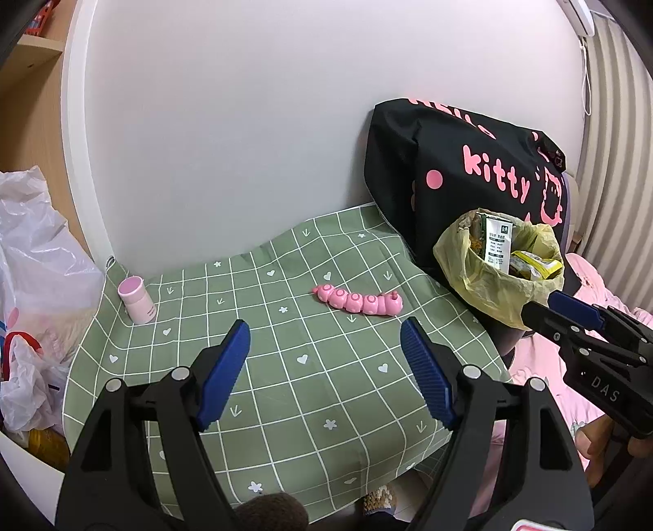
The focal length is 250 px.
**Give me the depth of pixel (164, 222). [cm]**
37.6

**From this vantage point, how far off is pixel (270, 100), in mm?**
339

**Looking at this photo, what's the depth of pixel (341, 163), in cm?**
44.8

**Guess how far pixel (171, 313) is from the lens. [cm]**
34.8

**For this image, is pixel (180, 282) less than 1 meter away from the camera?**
yep

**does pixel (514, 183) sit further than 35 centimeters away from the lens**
yep

